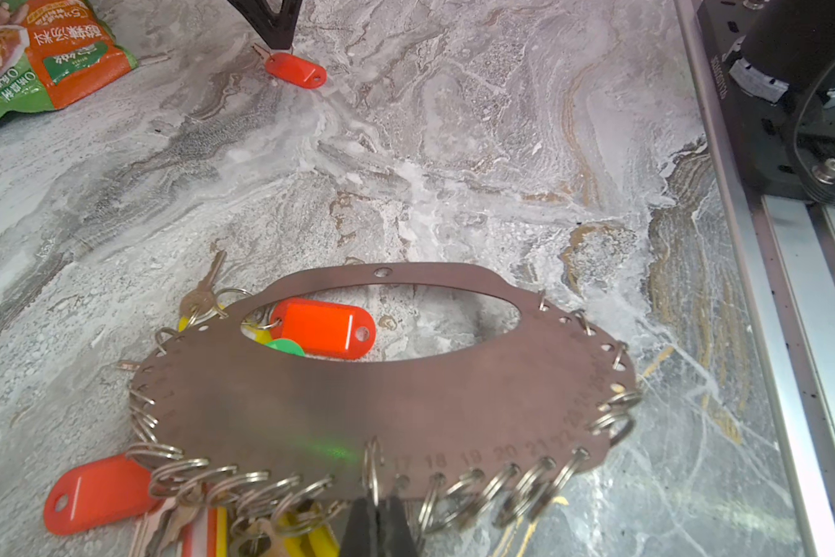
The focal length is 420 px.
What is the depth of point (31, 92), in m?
0.28
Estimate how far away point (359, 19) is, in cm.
34.3
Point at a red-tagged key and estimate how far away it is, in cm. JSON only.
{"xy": [101, 494], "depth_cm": 15.2}
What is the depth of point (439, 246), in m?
0.22
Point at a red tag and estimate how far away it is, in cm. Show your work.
Position in the image: (291, 67)
Endpoints: (267, 58), (324, 82)
Size in the image = √((324 − 267)² + (82 − 58)²) = 62 px
Actual size ≈ 4.6 cm
Depth = focal length × actual size ÷ size in the image = 420 × 4.6 ÷ 62 = 31.2 cm
